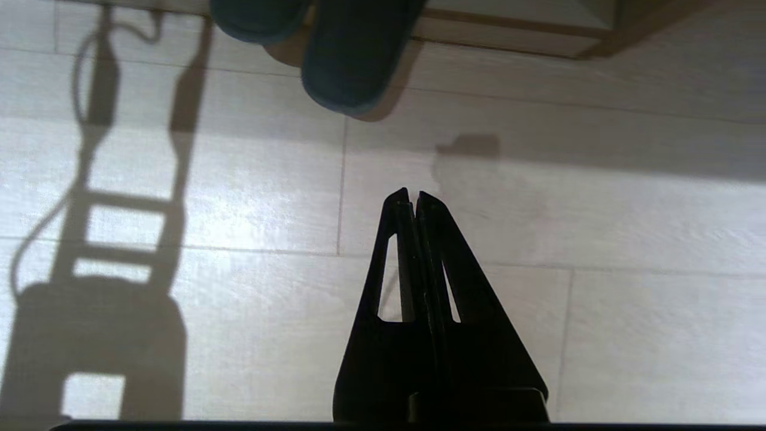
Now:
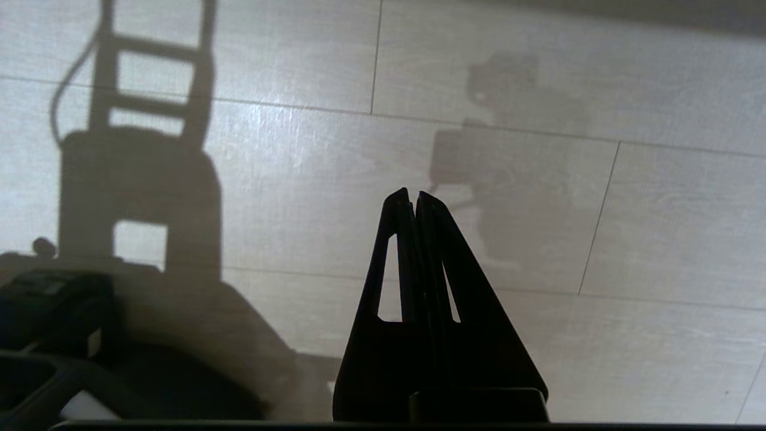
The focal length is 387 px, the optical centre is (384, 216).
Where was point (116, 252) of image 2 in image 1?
[64, 410]
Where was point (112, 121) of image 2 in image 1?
[77, 271]
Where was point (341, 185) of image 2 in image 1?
[310, 325]
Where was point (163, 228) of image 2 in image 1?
[120, 380]
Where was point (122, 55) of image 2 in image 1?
[94, 209]
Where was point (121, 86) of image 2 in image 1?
[89, 238]
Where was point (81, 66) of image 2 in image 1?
[50, 221]
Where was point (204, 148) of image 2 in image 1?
[171, 294]
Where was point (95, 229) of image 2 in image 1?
[43, 386]
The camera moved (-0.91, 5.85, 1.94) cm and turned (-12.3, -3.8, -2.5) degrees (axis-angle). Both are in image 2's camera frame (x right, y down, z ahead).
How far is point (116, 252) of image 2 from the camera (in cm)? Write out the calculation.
In image 1: (64, 410)
Lens distortion: small
Without the rotation = (64, 410) rotated by (12.3, 3.8, 2.5) degrees = (120, 297)
Shift in y = 297 - 252 = 45 px
Pixels from centre = 297 - 216 = 81 px
Depth = (focal length * move down - pixels from centre * move ahead) / shift = (387 * 5.85 - 81 * 1.94) / 45 = (2263.95 - 157.14) / 45 = 2106.81 / 45 = 46.8 cm
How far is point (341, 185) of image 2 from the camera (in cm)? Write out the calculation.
In image 1: (310, 325)
Lens distortion: small
Without the rotation = (310, 325) rotated by (12.3, 3.8, 2.5) degrees = (336, 236)
Shift in y = 236 - 185 = 51 px
Pixels from centre = 236 - 216 = 20 px
Depth = (focal length * move down - pixels from centre * move ahead) / shift = (387 * 5.85 - 20 * 1.94) / 51 = (2263.95 - 38.8) / 51 = 2225.15 / 51 = 43.6 cm
